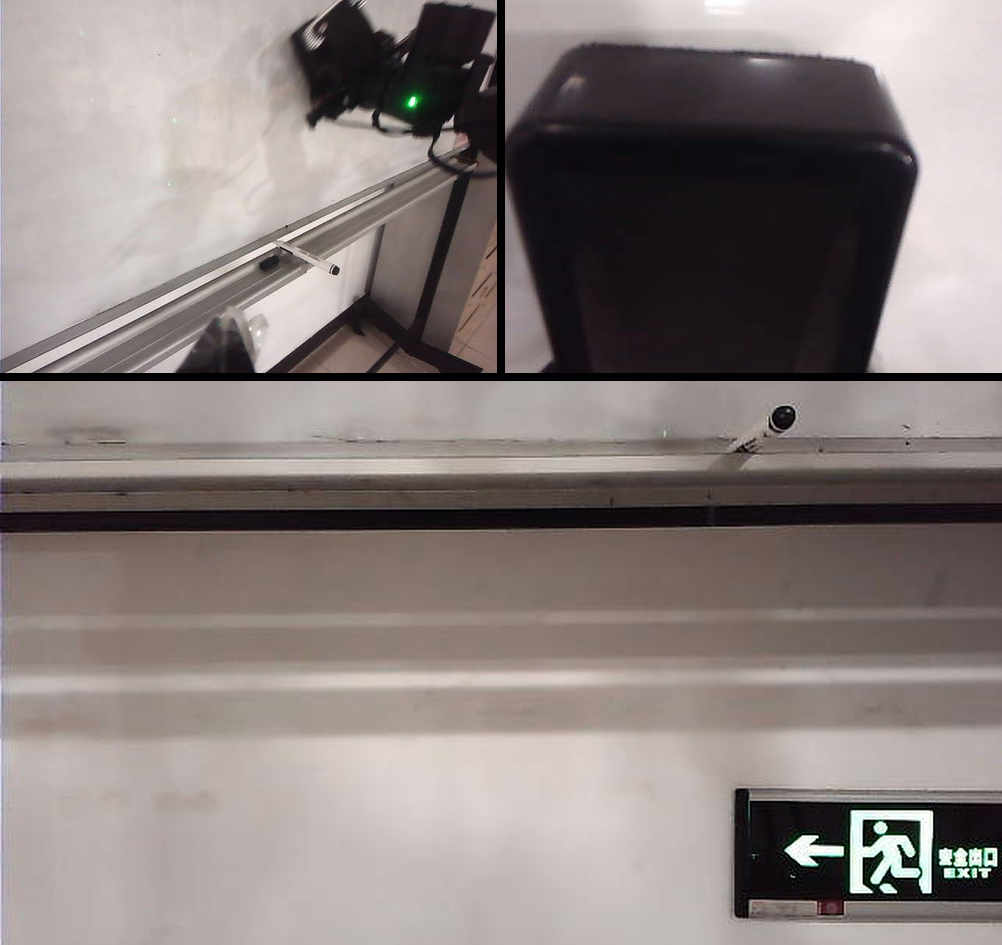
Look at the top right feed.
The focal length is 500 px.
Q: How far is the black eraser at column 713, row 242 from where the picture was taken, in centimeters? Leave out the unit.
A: 6.9
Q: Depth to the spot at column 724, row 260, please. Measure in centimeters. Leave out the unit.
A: 7.1
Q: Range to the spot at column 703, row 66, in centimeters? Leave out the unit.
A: 7.0
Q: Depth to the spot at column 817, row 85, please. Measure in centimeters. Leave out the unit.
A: 6.9
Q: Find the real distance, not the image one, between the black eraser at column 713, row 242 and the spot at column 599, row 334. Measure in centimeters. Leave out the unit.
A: 2.4
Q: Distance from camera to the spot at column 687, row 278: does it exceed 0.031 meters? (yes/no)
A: yes
